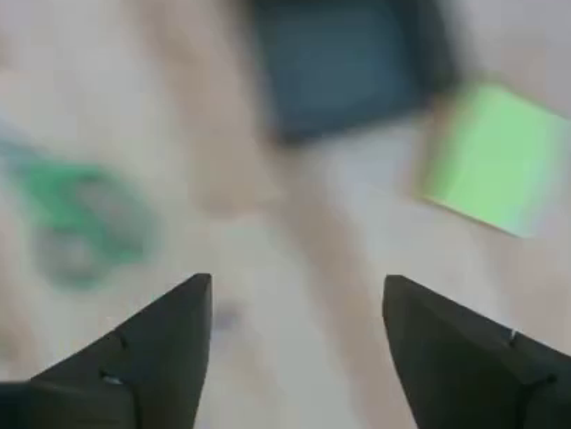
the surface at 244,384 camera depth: 29.2cm.
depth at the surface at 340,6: 28.6cm.
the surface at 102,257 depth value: 28.5cm.
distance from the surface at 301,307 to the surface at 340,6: 19.1cm.
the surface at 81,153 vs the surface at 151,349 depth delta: 21.7cm.
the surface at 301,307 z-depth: 29.2cm.
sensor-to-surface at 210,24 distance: 28.4cm.
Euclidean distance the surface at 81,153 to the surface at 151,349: 25.1cm.
